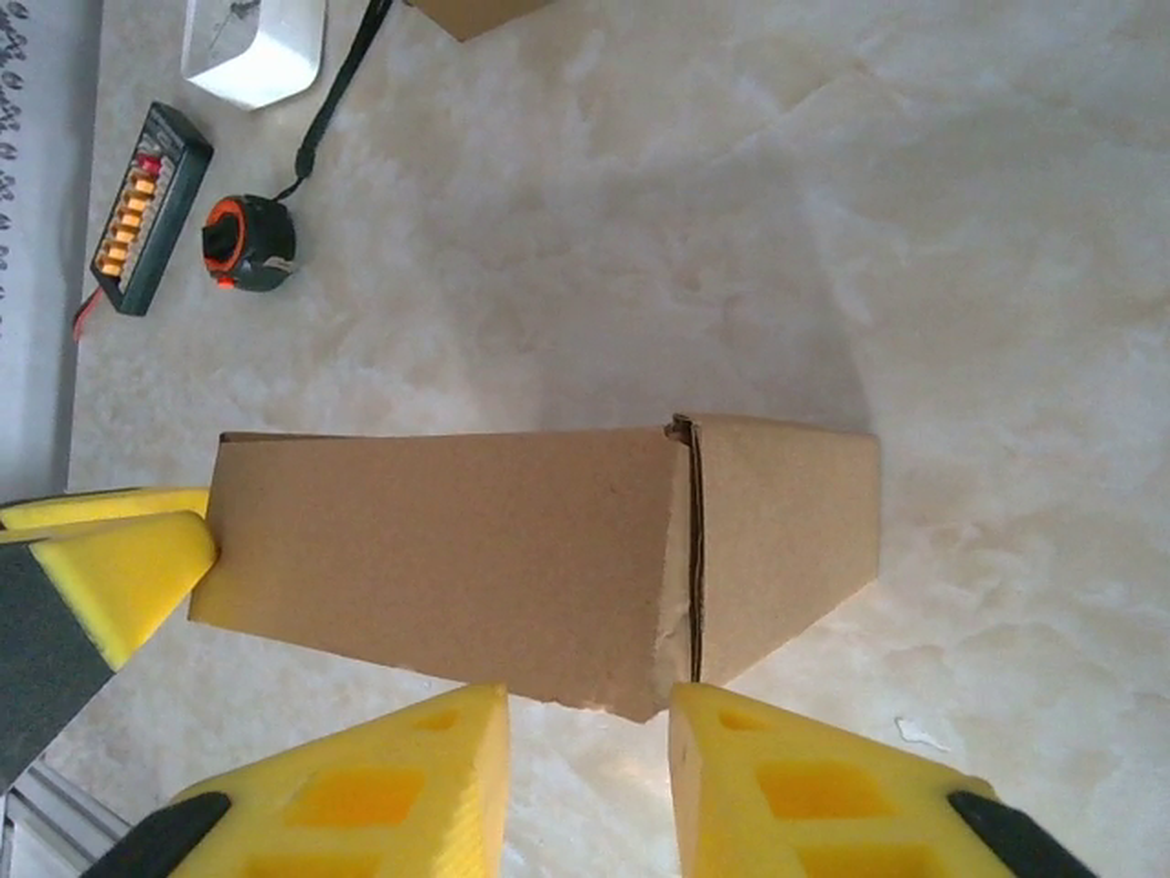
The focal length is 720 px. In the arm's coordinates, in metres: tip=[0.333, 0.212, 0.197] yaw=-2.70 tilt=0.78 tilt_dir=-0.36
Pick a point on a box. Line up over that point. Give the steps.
Box: at (595, 567)
Going straight down, the gripper lands at: (743, 649)
Offset right in the picture ~ -0.017 m
Offset up in the picture ~ 0.017 m
Picture right, in the arm's axes = (cos(yaw), sin(yaw)) = (cos(-2.70), sin(-2.70)) = (-0.904, -0.427)
Picture up, in the arm's axes = (-sin(yaw), cos(yaw)) = (0.427, -0.904)
Move = offset right * picture right + offset up * picture up = -0.017 * (-0.904, -0.427) + 0.017 * (0.427, -0.904) = (0.023, -0.008) m
Target = tip + move = (0.333, 0.212) + (0.023, -0.008) = (0.356, 0.204) m
Distance to move = sqrt(0.023**2 + (-0.008)**2) = 0.024 m
Lined up already (within 0.02 m)? 0.024 >= 0.02, so no
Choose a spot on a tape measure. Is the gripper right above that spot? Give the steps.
Tape measure: at (249, 236)
Going straight down, the gripper lands at: (743, 649)
Offset right in the picture ~ -0.332 m
Offset up in the picture ~ 0.181 m
Picture right, in the arm's axes = (cos(yaw), sin(yaw)) = (cos(-2.70), sin(-2.70)) = (-0.904, -0.427)
Picture up, in the arm's axes = (-sin(yaw), cos(yaw)) = (0.427, -0.904)
Move = offset right * picture right + offset up * picture up = -0.332 * (-0.904, -0.427) + 0.181 * (0.427, -0.904) = (0.377, -0.022) m
Target = tip + move = (0.333, 0.212) + (0.377, -0.022) = (0.710, 0.190) m
Distance to move = sqrt(0.377**2 + (-0.022)**2) = 0.378 m
Lined up (within 0.02 m)? 0.378 >= 0.02, so no
